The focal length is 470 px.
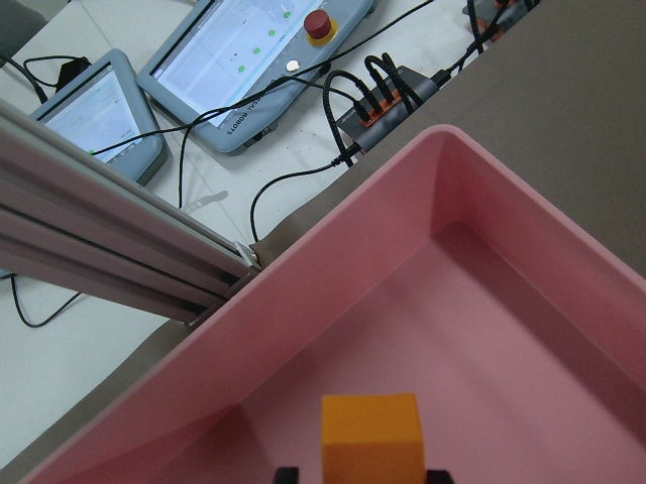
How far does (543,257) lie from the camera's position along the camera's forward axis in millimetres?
246

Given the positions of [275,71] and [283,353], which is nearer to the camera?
[283,353]

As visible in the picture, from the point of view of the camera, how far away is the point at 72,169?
0.199 meters

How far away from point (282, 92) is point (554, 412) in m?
0.402

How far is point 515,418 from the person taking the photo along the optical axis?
269mm

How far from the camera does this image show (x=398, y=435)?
0.126 m

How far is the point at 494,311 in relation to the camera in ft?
0.959

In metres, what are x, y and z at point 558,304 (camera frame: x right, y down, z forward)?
(0.139, 0.038, 0.277)

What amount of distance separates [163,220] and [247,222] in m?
0.262

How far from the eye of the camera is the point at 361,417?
0.437 feet

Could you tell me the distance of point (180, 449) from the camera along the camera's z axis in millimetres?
330

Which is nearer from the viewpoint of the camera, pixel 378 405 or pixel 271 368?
pixel 378 405

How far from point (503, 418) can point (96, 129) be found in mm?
584

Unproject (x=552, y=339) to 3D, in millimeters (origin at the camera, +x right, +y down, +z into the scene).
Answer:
(135, 59, 276)

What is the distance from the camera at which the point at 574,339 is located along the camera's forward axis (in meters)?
0.272

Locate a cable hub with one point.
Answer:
[388, 90]

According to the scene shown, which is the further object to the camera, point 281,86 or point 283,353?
point 281,86

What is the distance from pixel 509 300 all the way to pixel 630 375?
0.242 ft
